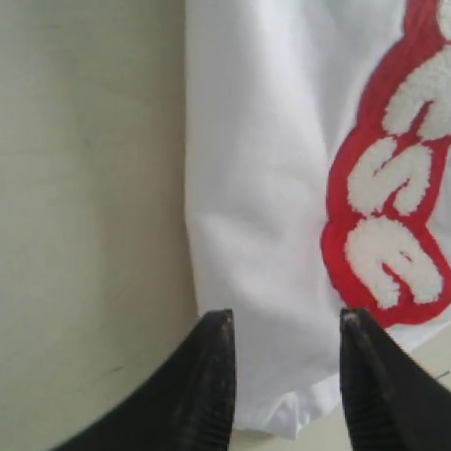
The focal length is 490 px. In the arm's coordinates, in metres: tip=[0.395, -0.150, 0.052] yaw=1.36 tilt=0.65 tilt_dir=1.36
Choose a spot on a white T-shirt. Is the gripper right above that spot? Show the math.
White T-shirt: at (384, 164)
Spot straight below the gripper: (168, 252)
Gap right in the image ~ 0.085 m
Gap up in the image ~ 0.022 m
Image right, in the arm's axes = (cos(yaw), sin(yaw)) = (cos(1.36), sin(1.36)) = (0.209, 0.978)
Image up, in the arm's axes = (-sin(yaw), cos(yaw)) = (-0.978, 0.209)
Move = gap right * image right + gap up * image up = 0.085 * (0.209, 0.978) + 0.022 * (-0.978, 0.209) = (-0.004, 0.088) m
New position = tip + move = (0.395, -0.150) + (-0.004, 0.088) = (0.391, -0.062) m
Distance to move = sqrt((-0.004)**2 + 0.088**2) = 0.088 m
Lined up (within 0.02 m)? 0.088 >= 0.02, so no
